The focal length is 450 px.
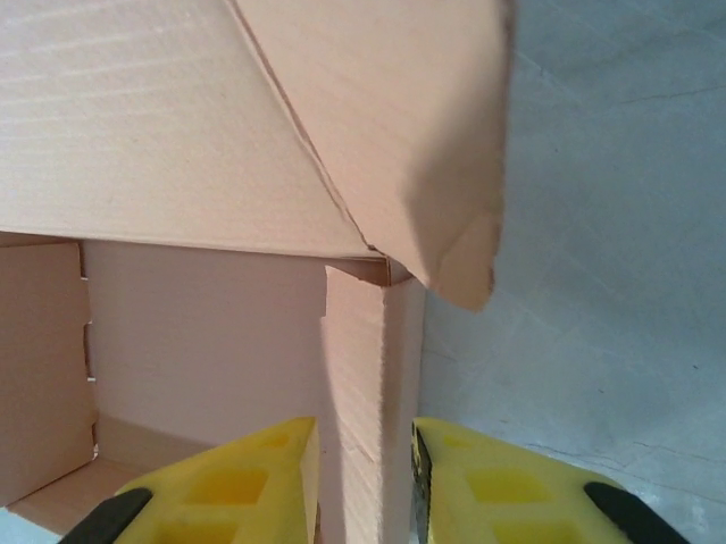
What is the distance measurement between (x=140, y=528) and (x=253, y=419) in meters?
0.12

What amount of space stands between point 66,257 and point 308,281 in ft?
0.38

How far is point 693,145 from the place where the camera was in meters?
0.11

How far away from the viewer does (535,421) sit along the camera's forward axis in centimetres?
13.1

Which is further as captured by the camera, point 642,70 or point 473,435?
point 642,70

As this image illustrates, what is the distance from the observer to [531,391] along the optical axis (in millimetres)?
130

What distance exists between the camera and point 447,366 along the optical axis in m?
0.14

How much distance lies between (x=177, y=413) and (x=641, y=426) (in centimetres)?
16.8

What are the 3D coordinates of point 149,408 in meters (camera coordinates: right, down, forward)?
(-0.094, 0.060, 0.194)

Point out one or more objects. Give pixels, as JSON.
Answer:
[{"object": "doubled side wall", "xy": [369, 351]}]

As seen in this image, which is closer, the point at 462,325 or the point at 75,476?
the point at 462,325

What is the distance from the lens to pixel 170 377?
186 mm

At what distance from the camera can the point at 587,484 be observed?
0.06 meters

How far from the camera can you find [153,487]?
63mm

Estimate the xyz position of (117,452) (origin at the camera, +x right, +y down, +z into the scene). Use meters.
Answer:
(-0.115, 0.085, 0.206)

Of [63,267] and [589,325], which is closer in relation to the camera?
[589,325]

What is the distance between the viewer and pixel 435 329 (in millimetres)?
139

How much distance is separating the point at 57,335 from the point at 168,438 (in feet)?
0.22
